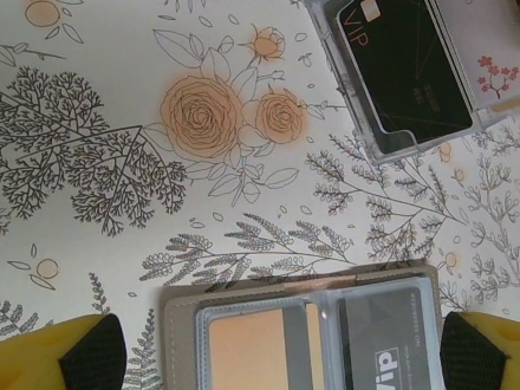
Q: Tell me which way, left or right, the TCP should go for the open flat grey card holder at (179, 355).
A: left
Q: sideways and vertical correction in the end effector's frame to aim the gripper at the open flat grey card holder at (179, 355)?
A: 1.6 inches to the left, 3.1 inches down
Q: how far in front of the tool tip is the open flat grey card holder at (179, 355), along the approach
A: ~2.6 inches
